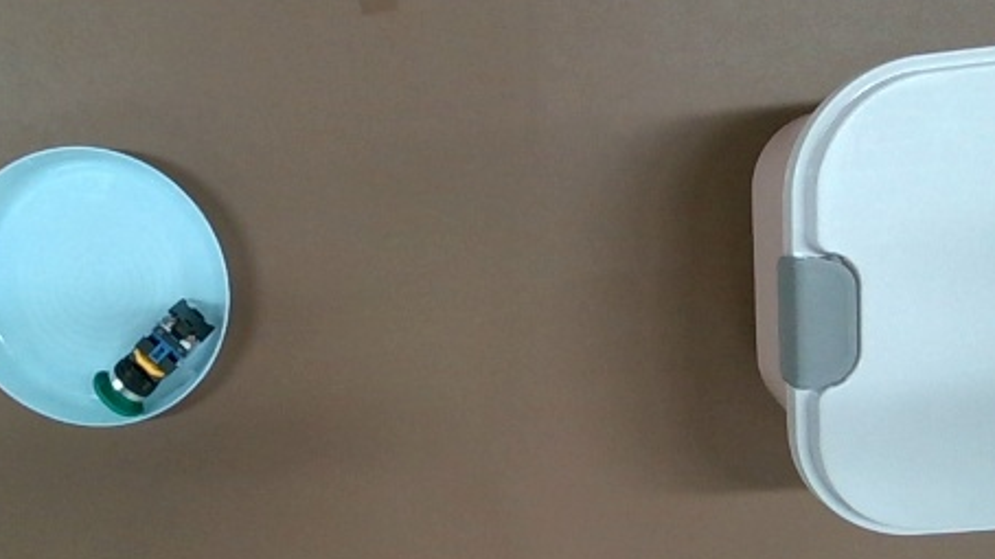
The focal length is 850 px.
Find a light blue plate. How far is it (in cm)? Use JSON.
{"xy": [77, 246], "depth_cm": 55.6}
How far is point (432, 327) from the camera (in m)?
0.567
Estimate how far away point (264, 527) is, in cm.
59.6
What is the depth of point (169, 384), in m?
0.557
